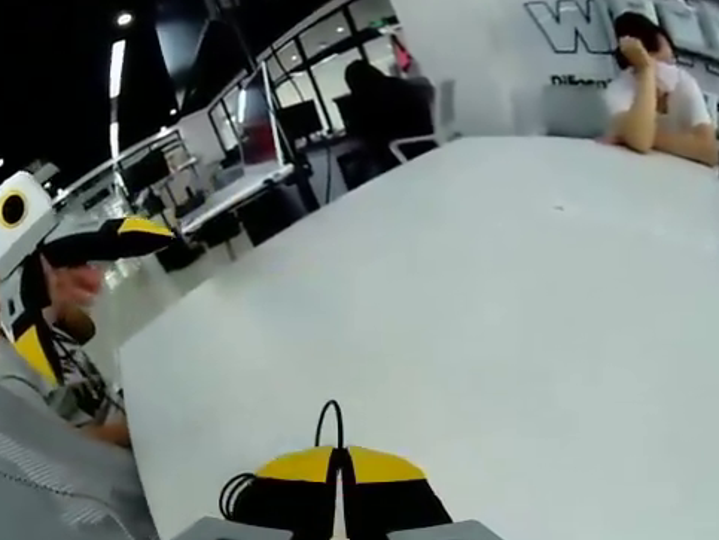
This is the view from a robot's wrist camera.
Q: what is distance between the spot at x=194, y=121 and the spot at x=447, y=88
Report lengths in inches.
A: 167.2 inches
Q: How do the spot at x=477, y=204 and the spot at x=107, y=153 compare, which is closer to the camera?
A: The spot at x=477, y=204
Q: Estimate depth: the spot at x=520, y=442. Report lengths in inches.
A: 6.1 inches
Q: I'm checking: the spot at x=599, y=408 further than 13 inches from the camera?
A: Nope
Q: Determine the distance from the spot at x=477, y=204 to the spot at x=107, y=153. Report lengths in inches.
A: 208.7 inches
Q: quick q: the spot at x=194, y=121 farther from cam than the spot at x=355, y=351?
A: Yep
